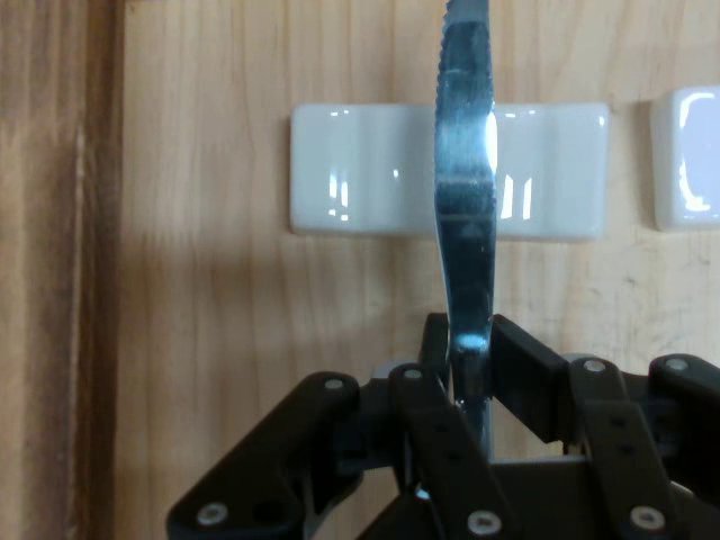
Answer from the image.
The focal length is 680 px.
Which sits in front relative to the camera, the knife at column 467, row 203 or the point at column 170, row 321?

knife at column 467, row 203

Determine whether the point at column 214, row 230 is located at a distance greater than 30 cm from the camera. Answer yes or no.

no

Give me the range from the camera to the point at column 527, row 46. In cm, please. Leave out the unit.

23.8

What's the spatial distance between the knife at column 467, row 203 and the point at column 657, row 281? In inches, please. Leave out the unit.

4.1

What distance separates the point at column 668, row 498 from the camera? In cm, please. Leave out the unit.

9.5

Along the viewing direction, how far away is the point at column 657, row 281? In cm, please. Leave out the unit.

22.6

